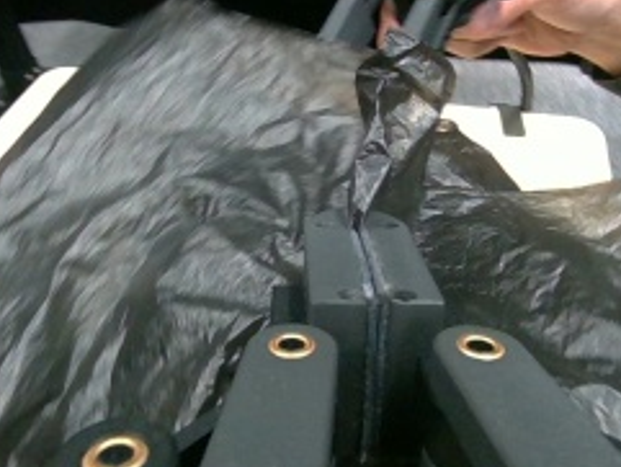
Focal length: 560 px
| further back: point (x=408, y=401) or point (x=403, y=135) | point (x=403, y=135) |
| Euclidean distance point (x=403, y=135) to point (x=472, y=411) | 0.08 m |
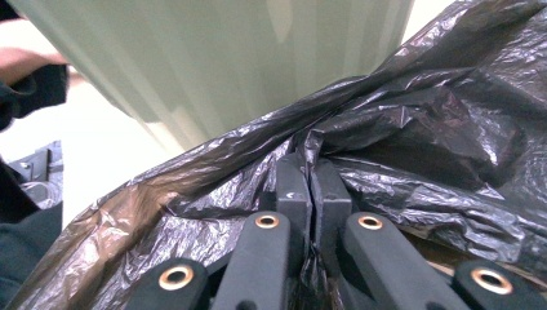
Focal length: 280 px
| further back: point (x=22, y=261) or point (x=102, y=177) | point (x=22, y=261) |
| Euclidean distance point (x=94, y=173) to point (x=49, y=168) | 1.25 m |
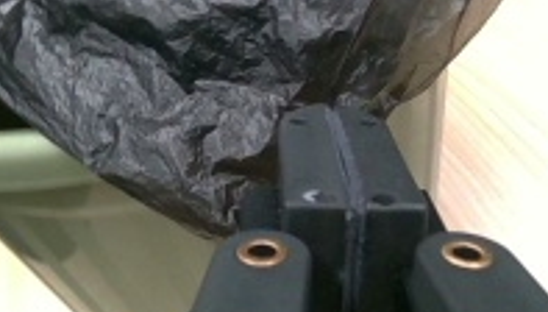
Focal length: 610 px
| further back: point (x=257, y=165) or point (x=446, y=279) | point (x=257, y=165) |
| Euclidean distance point (x=285, y=84) to point (x=307, y=246) | 0.05 m |
